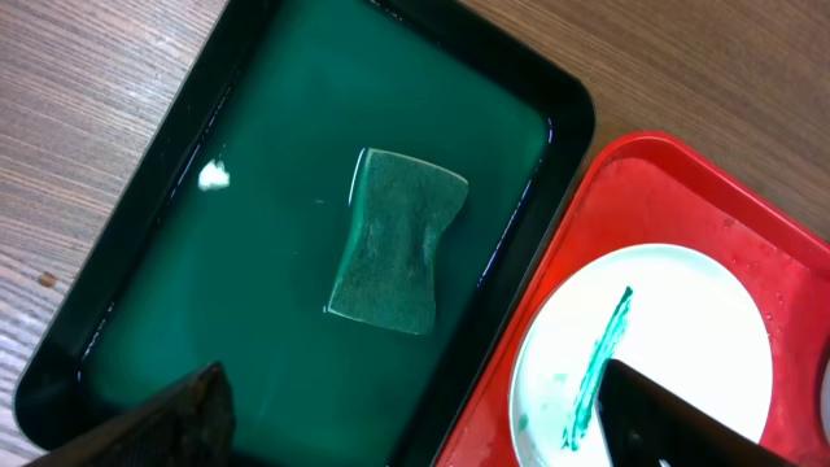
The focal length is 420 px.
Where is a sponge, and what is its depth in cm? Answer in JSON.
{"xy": [396, 240], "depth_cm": 21.8}
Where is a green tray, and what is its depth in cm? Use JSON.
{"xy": [157, 261], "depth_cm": 21.9}
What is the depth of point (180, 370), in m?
0.223
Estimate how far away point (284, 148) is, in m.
0.229
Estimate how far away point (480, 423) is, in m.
0.260
